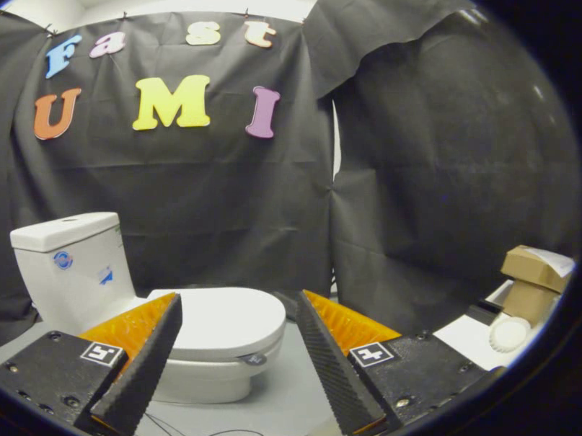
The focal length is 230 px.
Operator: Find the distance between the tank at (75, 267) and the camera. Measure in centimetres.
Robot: 32.8 cm
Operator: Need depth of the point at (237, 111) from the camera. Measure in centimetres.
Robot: 102.4 cm
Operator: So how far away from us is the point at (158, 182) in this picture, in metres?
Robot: 0.984 m
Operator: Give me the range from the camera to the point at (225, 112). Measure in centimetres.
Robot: 100.3 cm
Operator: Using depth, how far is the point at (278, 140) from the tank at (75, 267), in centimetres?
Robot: 107.7 cm
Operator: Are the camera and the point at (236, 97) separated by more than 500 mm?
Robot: Yes
